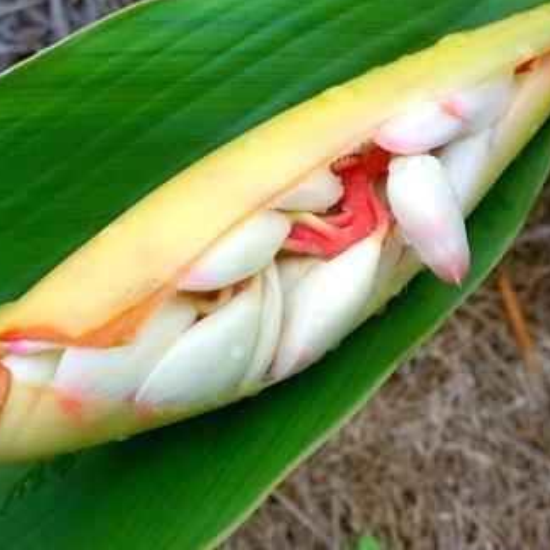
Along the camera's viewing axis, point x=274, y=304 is 31.5 cm out.
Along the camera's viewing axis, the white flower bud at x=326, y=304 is 31.9 cm out.
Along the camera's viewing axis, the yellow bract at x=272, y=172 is 31.4 cm out.
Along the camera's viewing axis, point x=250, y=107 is 36.9 cm out.
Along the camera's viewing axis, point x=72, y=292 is 29.9 cm out.
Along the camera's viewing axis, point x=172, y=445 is 34.9 cm out.
